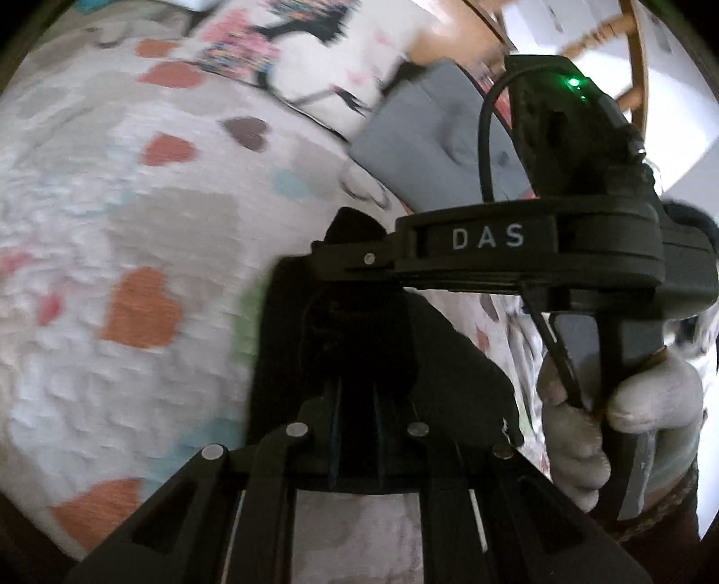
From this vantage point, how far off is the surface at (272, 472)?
5.8 cm
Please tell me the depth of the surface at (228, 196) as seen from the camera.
22.6 cm
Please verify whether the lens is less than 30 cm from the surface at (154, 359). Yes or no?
yes
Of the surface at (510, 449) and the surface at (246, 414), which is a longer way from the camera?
the surface at (246, 414)
